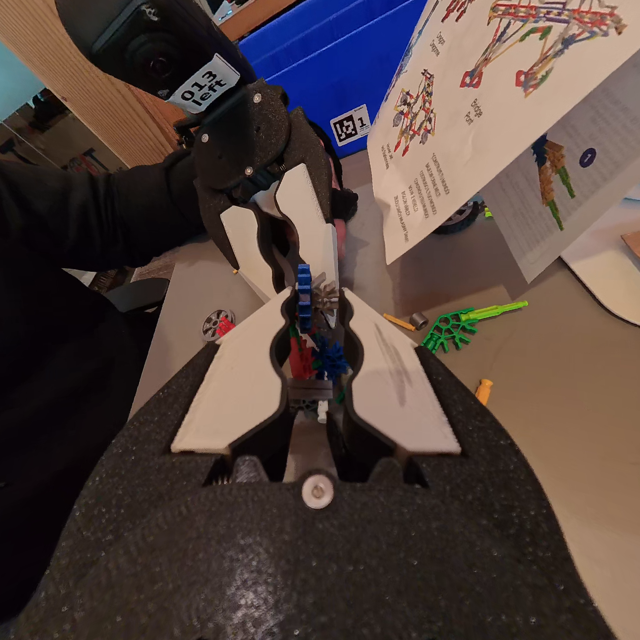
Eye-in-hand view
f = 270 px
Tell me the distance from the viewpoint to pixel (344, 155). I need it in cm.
32.5
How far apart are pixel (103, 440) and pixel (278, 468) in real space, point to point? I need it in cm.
22.6
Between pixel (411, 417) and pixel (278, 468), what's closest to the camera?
pixel (411, 417)
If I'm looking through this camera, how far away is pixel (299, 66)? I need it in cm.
24.5
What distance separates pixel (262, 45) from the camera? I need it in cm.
38.1
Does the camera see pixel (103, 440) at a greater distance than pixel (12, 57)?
no
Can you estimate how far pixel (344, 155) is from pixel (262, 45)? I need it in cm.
22.7
